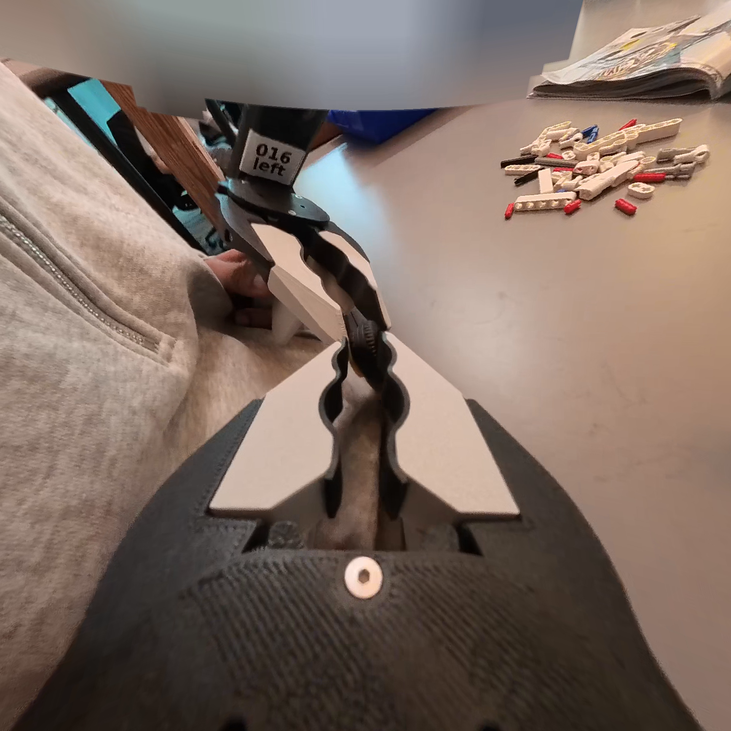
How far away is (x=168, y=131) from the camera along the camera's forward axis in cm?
138.9

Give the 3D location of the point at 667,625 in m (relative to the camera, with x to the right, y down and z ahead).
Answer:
(0.088, 0.076, 0.090)

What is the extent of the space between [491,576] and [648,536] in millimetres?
93

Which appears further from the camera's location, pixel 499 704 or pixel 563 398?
pixel 563 398

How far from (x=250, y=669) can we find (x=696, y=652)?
12.2 centimetres

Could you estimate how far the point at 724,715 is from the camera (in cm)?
7.8

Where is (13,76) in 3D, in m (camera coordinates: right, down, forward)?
(-0.173, -0.142, 0.151)

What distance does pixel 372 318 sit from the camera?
0.171 metres

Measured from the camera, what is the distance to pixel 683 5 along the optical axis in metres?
0.355

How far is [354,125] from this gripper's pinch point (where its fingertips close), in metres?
0.468

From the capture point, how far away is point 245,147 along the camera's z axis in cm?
20.1

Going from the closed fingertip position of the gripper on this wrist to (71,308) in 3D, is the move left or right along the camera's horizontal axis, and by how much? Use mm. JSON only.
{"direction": "left", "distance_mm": 101}

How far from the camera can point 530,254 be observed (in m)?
0.204

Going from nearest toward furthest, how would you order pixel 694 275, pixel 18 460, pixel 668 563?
1. pixel 18 460
2. pixel 668 563
3. pixel 694 275

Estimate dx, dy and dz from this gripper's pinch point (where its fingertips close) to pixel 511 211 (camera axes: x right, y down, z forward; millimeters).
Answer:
(113, -104, 84)

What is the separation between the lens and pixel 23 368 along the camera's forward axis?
0.079 metres

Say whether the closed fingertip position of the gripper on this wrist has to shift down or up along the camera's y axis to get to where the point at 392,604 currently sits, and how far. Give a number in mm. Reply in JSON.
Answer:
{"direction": "down", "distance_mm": 51}

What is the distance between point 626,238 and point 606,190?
59 millimetres

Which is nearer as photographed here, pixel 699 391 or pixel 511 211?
pixel 699 391

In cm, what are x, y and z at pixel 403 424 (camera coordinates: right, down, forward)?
(1.1, 1.6, 8.4)

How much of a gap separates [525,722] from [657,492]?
0.361ft

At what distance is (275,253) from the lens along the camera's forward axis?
169mm

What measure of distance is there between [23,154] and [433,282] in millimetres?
214

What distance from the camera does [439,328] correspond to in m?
0.194

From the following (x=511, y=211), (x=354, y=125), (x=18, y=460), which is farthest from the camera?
(x=354, y=125)

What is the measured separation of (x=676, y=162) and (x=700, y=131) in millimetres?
44

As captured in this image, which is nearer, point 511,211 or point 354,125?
point 511,211
